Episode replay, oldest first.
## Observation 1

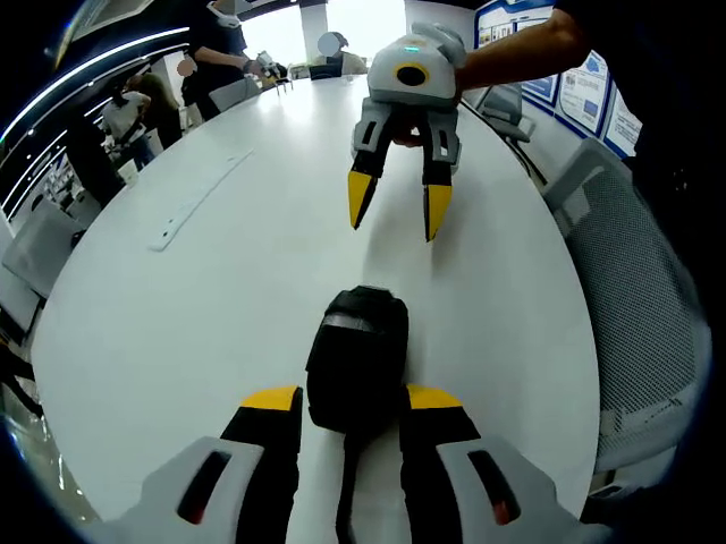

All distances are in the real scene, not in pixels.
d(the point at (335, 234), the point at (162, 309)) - 0.234 meters
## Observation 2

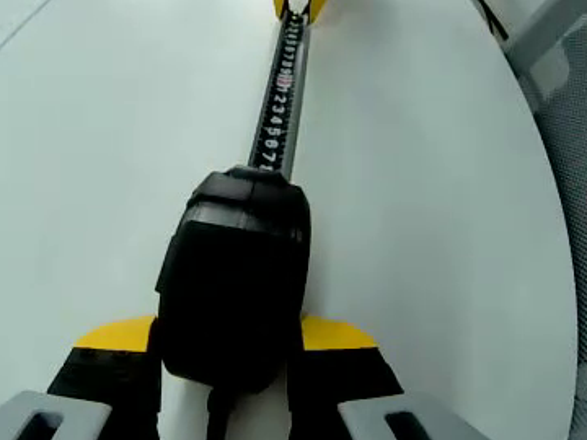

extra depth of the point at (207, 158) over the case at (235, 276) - 0.122 meters
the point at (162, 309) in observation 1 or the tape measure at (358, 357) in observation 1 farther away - The point at (162, 309) in observation 1
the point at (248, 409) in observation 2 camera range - 0.152 meters
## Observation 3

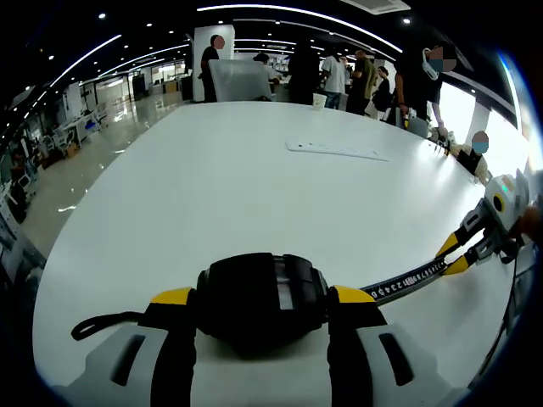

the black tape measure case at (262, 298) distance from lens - 0.074 meters
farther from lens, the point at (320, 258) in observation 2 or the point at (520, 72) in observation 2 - The point at (520, 72) in observation 2
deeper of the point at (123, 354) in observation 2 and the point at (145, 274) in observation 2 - The point at (145, 274) in observation 2
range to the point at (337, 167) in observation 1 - 0.365 meters
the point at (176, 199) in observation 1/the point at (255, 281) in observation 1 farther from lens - The point at (176, 199) in observation 1
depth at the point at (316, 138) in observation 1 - 0.456 meters
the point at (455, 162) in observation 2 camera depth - 0.246 meters
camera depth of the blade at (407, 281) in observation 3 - 0.151 meters
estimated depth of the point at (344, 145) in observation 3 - 0.461 meters
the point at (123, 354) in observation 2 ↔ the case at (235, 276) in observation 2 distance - 0.040 meters
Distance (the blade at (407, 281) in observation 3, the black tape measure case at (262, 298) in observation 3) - 0.192 meters
